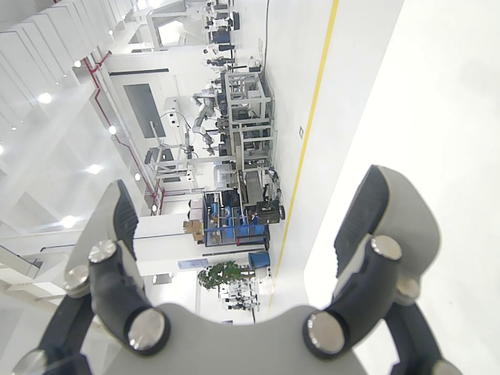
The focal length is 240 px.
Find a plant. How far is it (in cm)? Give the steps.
Pixel: (226, 272)
Endpoints: (198, 281), (240, 267)
Size in the image = sqrt((240 - 198)**2 + (281 - 267)**2) = 44 px
Actual size ~ 111.1 cm
Distance from the camera = focal length * actual size / size in the image = 240 * 111.1 / 44 = 606.0 cm
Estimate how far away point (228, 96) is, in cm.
400.1
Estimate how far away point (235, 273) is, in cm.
572.8
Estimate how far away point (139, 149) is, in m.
7.691
